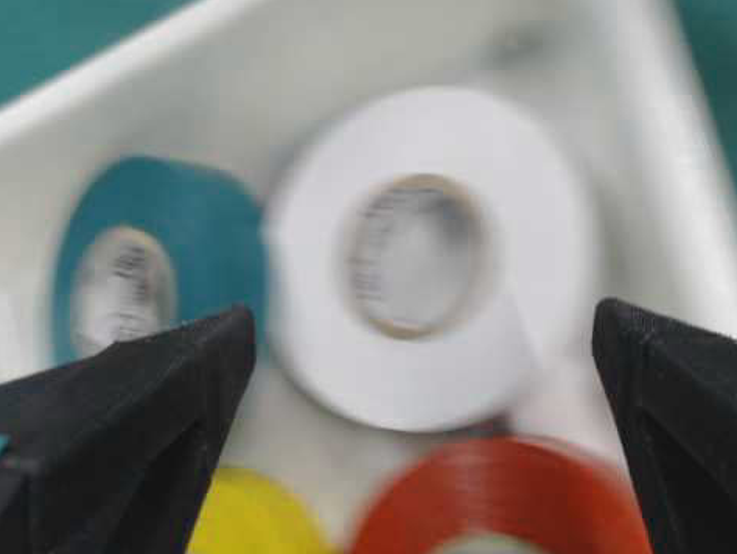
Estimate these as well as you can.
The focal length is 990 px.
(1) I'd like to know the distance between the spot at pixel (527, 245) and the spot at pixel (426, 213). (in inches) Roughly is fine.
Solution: 1 inch
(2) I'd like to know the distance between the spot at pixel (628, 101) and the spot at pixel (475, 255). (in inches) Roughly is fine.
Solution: 2 inches
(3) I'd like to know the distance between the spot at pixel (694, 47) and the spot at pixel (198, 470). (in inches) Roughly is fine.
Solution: 5 inches
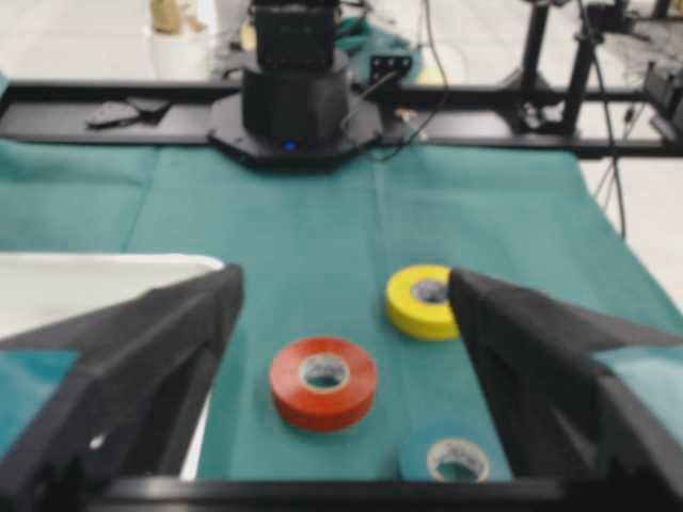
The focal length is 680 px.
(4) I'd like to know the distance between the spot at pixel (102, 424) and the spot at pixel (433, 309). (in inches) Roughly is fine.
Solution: 18 inches
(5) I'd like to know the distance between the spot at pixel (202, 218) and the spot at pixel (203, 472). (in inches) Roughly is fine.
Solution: 12 inches
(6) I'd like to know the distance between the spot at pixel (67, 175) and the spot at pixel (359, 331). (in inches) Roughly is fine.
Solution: 16 inches
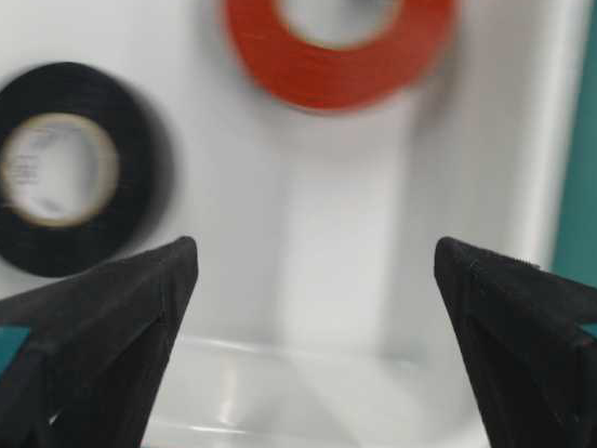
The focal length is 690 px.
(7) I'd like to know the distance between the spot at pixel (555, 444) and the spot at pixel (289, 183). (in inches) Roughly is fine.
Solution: 5 inches
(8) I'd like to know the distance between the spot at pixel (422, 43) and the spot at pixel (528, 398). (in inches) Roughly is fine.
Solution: 5 inches
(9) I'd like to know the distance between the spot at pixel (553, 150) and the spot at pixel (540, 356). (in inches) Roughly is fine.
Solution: 5 inches
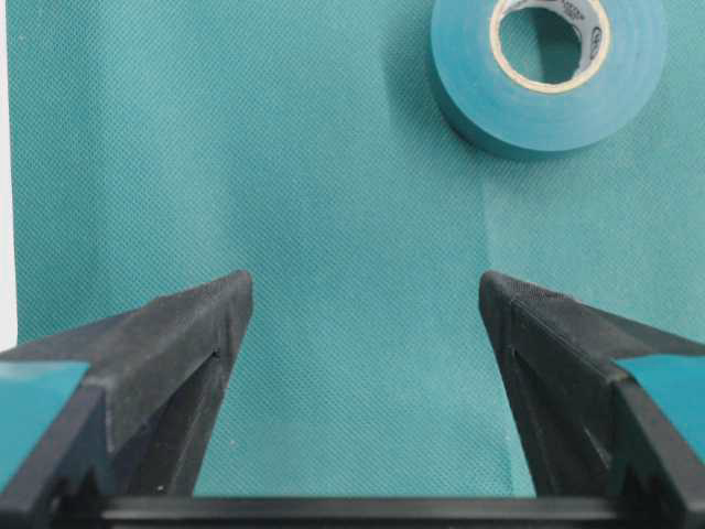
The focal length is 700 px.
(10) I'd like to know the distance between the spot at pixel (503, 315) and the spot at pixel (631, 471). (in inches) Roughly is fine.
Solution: 2 inches
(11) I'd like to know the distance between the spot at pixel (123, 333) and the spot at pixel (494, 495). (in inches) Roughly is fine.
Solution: 6 inches
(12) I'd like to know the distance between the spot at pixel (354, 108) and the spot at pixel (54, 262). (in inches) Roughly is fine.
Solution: 4 inches
